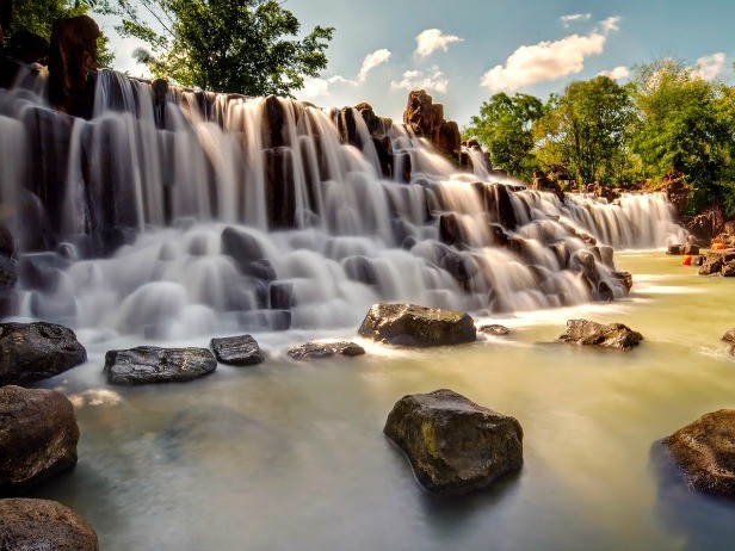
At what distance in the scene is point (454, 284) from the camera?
8.67m

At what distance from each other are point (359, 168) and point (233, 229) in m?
5.29

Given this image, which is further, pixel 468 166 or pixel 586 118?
pixel 586 118

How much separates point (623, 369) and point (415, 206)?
7.88m

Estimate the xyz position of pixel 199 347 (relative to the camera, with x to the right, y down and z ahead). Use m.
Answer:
(-2.03, 0.87, 5.25)

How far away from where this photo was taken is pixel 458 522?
7.28 ft

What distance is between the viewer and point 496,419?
2686 millimetres

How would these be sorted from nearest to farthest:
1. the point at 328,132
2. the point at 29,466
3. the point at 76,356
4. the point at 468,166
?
1. the point at 29,466
2. the point at 76,356
3. the point at 328,132
4. the point at 468,166

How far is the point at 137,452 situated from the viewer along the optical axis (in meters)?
2.99

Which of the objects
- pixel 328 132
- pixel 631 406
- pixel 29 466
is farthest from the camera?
pixel 328 132

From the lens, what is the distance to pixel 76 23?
8.78m

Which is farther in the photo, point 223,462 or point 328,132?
point 328,132

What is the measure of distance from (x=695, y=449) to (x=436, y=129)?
58.3ft

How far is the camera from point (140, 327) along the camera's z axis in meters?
6.31

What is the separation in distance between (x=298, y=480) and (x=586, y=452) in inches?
75.4

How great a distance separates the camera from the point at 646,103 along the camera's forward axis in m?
41.5

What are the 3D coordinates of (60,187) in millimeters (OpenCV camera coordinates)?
(-5829, -1667, 8273)

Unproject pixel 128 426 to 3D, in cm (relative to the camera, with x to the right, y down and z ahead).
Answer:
(-186, 117, 338)

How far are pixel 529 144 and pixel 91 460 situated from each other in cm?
3939

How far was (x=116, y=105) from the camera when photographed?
9.72 m

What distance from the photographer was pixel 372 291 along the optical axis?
26.8 ft

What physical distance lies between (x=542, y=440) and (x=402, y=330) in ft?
9.34

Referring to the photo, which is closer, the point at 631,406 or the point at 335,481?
the point at 335,481
